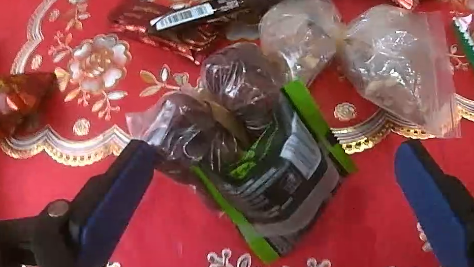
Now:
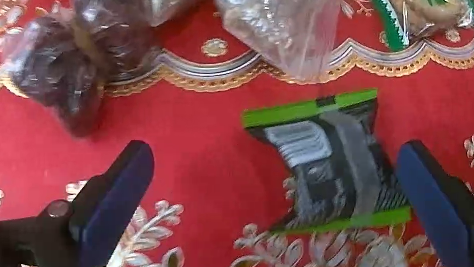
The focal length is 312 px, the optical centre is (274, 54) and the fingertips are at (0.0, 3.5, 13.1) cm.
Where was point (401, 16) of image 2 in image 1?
out of view
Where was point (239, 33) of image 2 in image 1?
[381, 101]
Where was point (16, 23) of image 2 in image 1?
[116, 87]
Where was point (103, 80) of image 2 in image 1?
[241, 151]
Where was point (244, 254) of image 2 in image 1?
out of view
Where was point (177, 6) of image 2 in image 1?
[310, 76]
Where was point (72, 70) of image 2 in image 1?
[215, 147]
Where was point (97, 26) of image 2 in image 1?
[241, 102]
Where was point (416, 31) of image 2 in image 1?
out of view
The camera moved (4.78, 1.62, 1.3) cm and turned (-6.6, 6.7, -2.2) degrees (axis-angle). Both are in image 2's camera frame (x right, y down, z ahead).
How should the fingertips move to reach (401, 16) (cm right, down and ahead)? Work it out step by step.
Same point in image 1: out of view, so can't triangulate
Estimated depth ≈ 15.9 cm
Right of the camera ≈ 6.9 cm
Down from the camera ≈ -2.1 cm
From the fingertips = (right, down, depth) − fingertips = (6.9, -2.1, 15.9) − (0.0, 3.5, 13.1) = (6.9, -5.6, 2.8) cm
If I closed now, would that point be between the fingertips? no
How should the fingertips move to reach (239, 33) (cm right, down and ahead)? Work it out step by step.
Same point in image 1: (381, 101)
Lens distortion: small
With the camera's turn undone = (381, 101) rotated by (6.6, -6.7, 2.2) degrees = (340, 67)
Parallax in x = 340 − 239 = 101 px
Pixels from centre = 340 − 274 = 66 px
Depth = (focal length × move right − pixels from centre × move ahead) / parallax = (312 × 4.78 − 66 × 1.3) / 101 = (1491.36 − 85.8) / 101 = 1405.56 / 101 = 13.9 cm
Right of the camera = (x − centre x) × depth / focal length = (239 − 274) × 13.9 / 312 = -1.6 cm
Down from the camera = (y − centre y) × depth / focal length = (33 − 54) × 13.9 / 312 = -0.9 cm
From the fingertips = (right, down, depth) − fingertips = (-1.6, -0.9, 13.9) − (0.0, 3.5, 13.1) = (-1.6, -4.4, 0.8) cm
If I closed now, would that point be between the fingertips? no
